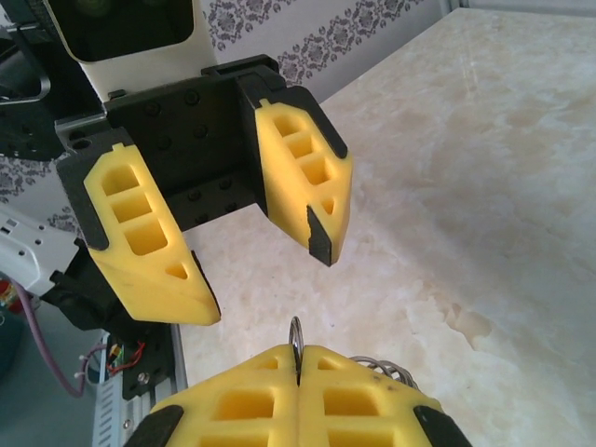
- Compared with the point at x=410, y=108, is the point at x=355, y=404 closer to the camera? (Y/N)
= Y
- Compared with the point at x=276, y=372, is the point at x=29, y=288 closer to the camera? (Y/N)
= N
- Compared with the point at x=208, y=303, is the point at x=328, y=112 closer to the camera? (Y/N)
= N
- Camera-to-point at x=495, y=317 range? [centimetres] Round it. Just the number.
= 31
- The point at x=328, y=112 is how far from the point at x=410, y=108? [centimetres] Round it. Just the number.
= 17
